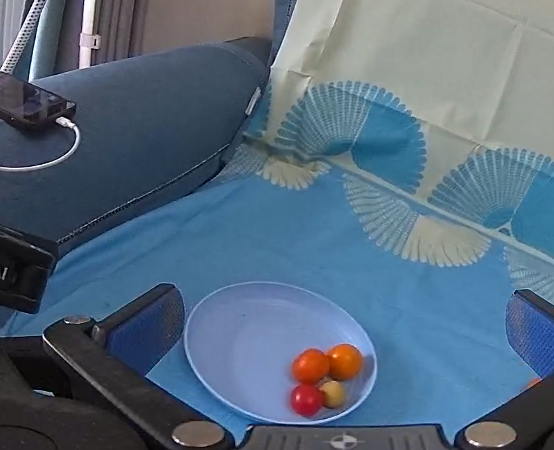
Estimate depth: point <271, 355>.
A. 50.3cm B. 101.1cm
A. 50.3cm
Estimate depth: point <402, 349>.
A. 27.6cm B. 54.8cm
B. 54.8cm
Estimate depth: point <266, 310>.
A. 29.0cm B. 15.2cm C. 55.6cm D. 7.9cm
C. 55.6cm
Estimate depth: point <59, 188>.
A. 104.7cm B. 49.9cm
B. 49.9cm
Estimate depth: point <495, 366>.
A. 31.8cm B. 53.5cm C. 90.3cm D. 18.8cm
B. 53.5cm
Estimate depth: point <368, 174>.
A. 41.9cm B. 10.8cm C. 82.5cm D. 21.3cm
C. 82.5cm
